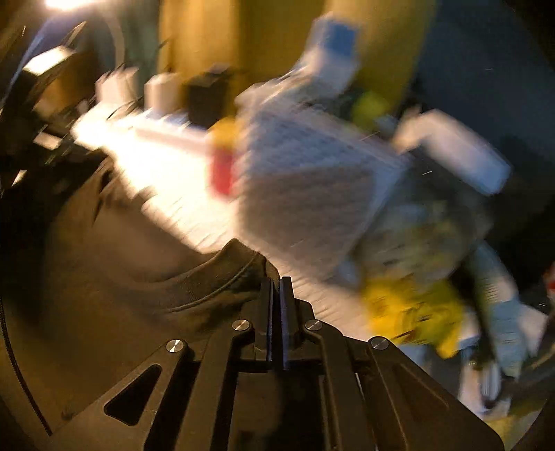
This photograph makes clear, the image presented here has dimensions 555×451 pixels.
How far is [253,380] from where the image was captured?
0.090 m

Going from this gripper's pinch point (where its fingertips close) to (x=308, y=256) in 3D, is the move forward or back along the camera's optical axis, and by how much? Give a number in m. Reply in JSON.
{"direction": "forward", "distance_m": 0.026}

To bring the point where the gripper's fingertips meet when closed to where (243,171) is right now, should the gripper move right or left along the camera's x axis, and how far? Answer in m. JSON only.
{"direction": "left", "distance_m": 0.021}

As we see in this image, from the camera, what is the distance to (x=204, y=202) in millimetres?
193

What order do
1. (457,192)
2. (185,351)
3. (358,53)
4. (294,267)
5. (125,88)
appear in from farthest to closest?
(125,88) → (294,267) → (358,53) → (457,192) → (185,351)

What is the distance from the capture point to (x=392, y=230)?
118mm

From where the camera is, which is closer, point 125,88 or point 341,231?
point 341,231

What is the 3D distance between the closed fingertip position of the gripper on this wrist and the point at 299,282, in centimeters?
3.4

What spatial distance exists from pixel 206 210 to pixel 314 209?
10.5 centimetres

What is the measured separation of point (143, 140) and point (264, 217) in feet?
0.736

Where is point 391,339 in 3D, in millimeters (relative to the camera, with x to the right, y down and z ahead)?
(78, 75, 112)

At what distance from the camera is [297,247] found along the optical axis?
0.155 metres

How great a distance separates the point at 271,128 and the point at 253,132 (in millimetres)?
12

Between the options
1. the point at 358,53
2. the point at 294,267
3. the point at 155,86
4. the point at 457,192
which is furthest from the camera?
the point at 155,86

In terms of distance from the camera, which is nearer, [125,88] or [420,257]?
[420,257]

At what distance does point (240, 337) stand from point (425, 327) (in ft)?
0.433

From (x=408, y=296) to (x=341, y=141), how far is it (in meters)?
0.109

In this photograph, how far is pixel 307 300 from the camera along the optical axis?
0.490 feet

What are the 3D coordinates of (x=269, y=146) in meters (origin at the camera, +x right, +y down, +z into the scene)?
(-0.003, -0.044, 0.113)

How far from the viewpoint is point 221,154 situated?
17.6 centimetres

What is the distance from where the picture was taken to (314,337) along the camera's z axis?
6.6 centimetres

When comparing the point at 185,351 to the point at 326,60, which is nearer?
the point at 185,351

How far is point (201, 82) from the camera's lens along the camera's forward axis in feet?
0.611

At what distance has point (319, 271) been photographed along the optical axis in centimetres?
16.2

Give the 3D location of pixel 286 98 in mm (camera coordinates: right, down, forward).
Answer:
(6, -64, 93)

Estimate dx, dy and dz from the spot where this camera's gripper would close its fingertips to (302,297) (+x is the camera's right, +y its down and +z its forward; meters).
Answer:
(0.019, 0.016, 0.021)
